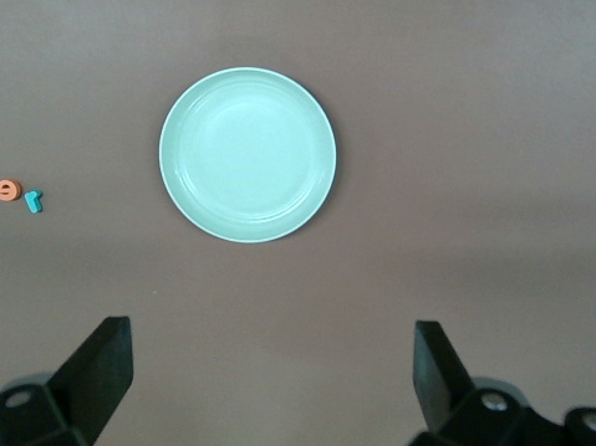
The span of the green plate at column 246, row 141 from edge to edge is 198 mm.
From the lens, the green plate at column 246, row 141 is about 556 mm away.
